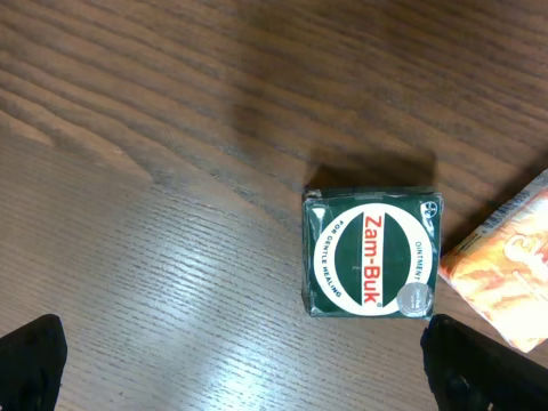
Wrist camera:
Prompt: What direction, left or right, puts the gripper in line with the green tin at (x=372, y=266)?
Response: right

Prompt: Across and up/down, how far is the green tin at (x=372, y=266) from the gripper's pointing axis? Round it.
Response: right 6 centimetres, then down 3 centimetres

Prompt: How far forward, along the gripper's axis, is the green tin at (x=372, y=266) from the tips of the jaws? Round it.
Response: 7 centimetres

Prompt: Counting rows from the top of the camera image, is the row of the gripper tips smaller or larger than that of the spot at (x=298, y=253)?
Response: larger

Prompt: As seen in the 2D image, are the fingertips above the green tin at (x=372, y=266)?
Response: no

